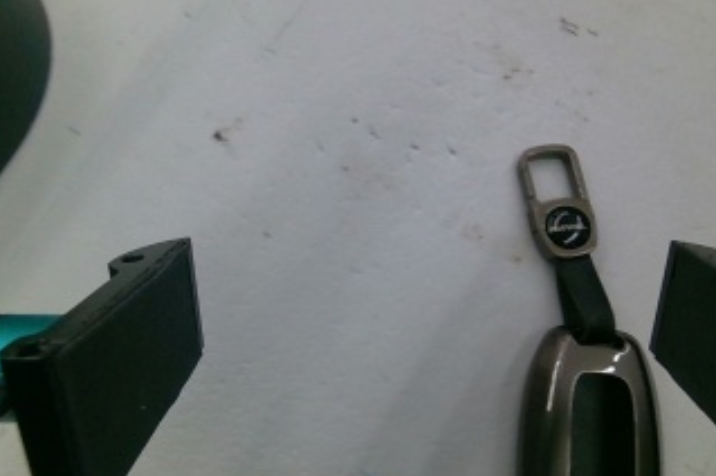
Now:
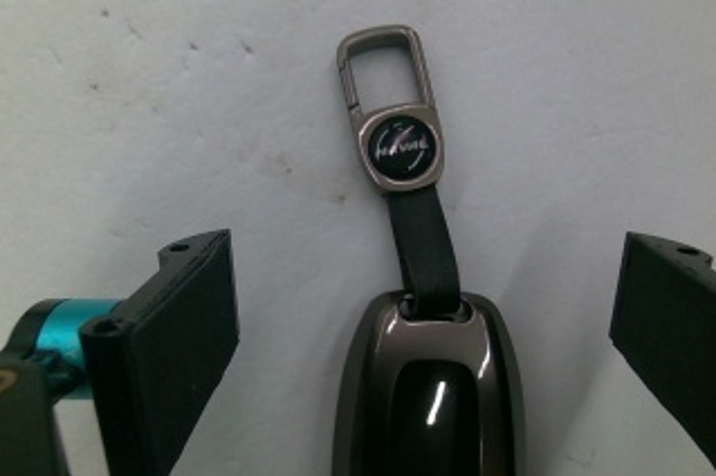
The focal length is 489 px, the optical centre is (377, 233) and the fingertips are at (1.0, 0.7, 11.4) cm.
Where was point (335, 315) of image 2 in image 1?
[512, 342]
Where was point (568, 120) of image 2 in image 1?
[679, 217]
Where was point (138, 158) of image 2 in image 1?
[373, 219]
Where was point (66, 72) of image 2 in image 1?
[326, 157]
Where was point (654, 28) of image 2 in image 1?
out of view
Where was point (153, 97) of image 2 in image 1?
[386, 179]
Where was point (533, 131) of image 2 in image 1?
[654, 223]
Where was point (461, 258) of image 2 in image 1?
[614, 306]
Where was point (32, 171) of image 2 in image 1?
[299, 223]
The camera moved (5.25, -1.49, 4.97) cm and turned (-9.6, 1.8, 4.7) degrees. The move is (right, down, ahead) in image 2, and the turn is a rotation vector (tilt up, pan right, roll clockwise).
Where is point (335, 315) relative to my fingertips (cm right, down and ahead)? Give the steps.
Same point in image 1: (512, 342)
Lens distortion: small
Without the rotation = (512, 342) rotated by (9.6, -1.8, -4.7) degrees = (498, 247)
Disparity in x = 498 - 335 = 163 px
Pixels from centre = 498 - 377 = 121 px
Depth = (focal length * move right - pixels from centre * move ahead) / disparity = (489 * 5.25 - 121 * 4.97) / 163 = (2567.25 - 601.37) / 163 = 1965.88 / 163 = 12.1 cm
Right of the camera = (x - centre x) * depth / focal length = (335 - 377) * 12.1 / 489 = -1.0 cm
Down from the camera = (y - centre y) * depth / focal length = (315 - 233) * 12.1 / 489 = 2.0 cm
From the fingertips = (right, down, depth) - fingertips = (-1.0, 2.0, 12.1) - (1.0, 0.7, 11.4) = (-2.0, 1.3, 0.7) cm
Between the fingers? maybe
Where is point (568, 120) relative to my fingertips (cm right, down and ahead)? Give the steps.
Same point in image 1: (679, 217)
Lens distortion: small
Without the rotation = (679, 217) rotated by (9.6, -1.8, -4.7) degrees = (659, 110)
Disparity in x = 659 - 568 = 91 px
Pixels from centre = 659 - 377 = 282 px
Depth = (focal length * move right - pixels from centre * move ahead) / disparity = (489 * 5.25 - 282 * 4.97) / 91 = (2567.25 - 1401.54) / 91 = 1165.71 / 91 = 12.8 cm
Right of the camera = (x - centre x) * depth / focal length = (568 - 377) * 12.8 / 489 = 5.0 cm
Down from the camera = (y - centre y) * depth / focal length = (120 - 233) * 12.8 / 489 = -3.0 cm
From the fingertips = (right, down, depth) - fingertips = (5.0, -3.0, 12.8) - (1.0, 0.7, 11.4) = (4.0, -3.7, 1.4) cm
Between the fingers? no
